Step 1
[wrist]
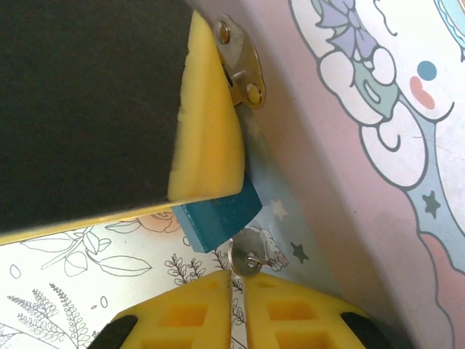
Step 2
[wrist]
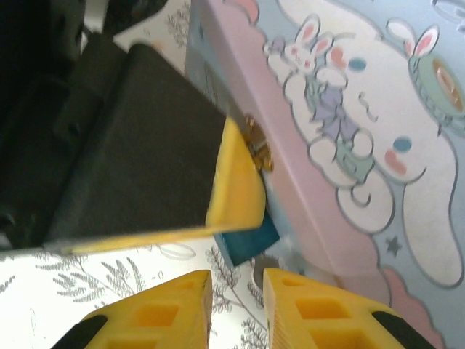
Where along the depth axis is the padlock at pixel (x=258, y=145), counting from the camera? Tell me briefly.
The padlock at pixel (x=258, y=145) sits about 3.8in away.
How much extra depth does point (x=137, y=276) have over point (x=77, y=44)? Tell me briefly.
Close to 3.0in.
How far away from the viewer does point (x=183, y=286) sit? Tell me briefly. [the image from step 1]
It's roughly 3.1in from the lens.
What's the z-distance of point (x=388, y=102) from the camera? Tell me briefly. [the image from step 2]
Estimated at 4.1in.
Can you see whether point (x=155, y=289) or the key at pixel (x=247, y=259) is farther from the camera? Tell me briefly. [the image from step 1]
Looks like point (x=155, y=289).
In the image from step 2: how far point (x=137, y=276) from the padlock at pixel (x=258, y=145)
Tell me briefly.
Close to 4.3in.
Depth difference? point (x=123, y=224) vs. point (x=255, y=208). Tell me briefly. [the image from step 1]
Close to 1.7in.
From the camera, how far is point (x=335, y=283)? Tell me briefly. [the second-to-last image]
Roughly 2.6in from the viewpoint.
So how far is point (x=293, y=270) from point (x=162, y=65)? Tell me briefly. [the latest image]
Roughly 3.4in in a straight line.
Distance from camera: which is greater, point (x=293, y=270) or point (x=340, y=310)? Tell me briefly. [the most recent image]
point (x=293, y=270)
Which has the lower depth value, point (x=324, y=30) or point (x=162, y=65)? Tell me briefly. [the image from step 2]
That would be point (x=162, y=65).
